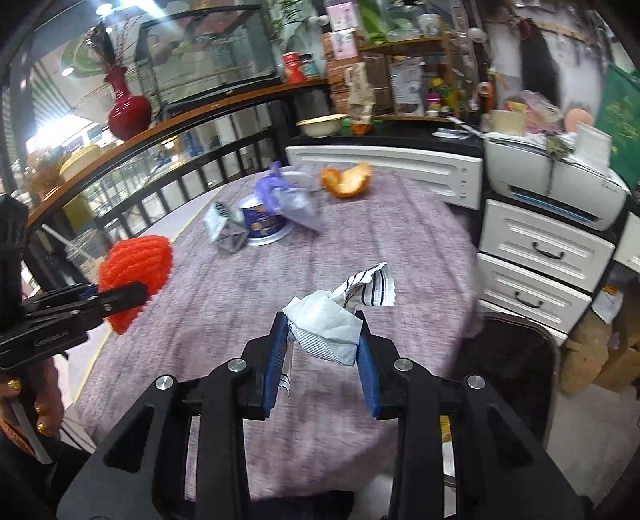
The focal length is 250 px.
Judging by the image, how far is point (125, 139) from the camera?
68.1 centimetres

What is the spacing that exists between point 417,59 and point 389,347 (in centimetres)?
91.5

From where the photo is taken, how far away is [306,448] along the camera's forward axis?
0.452ft

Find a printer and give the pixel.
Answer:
[560, 187]

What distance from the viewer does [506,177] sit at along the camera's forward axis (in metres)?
0.446

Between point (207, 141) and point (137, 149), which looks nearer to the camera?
point (137, 149)

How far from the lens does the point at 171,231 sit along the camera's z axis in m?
0.525

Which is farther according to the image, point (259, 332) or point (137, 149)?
point (137, 149)

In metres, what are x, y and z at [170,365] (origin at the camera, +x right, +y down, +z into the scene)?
(-0.165, 0.117, 0.214)

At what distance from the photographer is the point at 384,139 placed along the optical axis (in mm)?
667

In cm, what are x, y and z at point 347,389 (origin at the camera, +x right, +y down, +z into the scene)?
(2.0, 10.2, 17.2)

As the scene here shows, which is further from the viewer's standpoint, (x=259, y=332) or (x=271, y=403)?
(x=259, y=332)

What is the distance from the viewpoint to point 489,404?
0.051m

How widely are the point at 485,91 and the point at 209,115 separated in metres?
1.018

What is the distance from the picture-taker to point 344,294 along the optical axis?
4.58 inches

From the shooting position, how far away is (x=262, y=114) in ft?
4.705

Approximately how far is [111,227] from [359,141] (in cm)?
139.3

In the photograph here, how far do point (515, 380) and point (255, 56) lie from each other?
5.686ft
